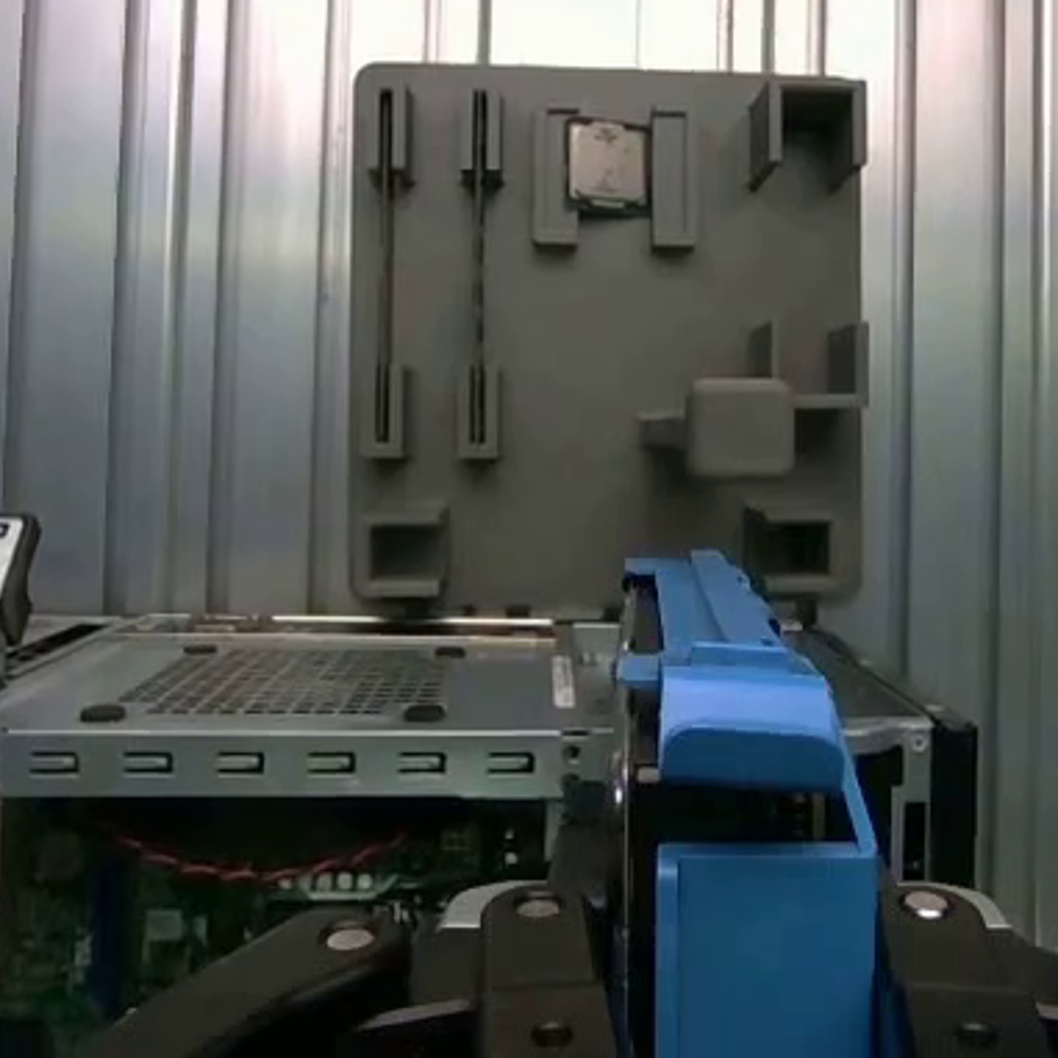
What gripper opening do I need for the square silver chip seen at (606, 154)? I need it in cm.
3.2
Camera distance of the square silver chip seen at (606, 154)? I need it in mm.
440
